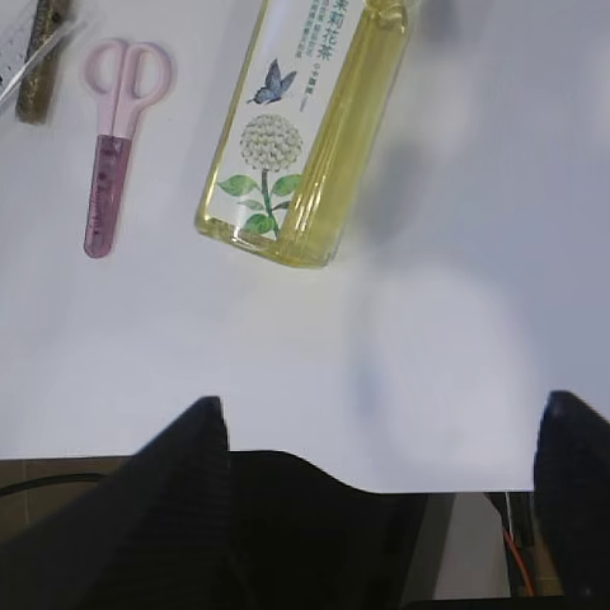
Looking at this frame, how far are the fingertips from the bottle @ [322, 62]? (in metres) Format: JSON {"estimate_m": 0.192}
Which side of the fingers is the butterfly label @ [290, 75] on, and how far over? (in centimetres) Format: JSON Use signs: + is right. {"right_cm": -3.5}
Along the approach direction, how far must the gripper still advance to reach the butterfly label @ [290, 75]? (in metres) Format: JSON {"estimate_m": 0.185}
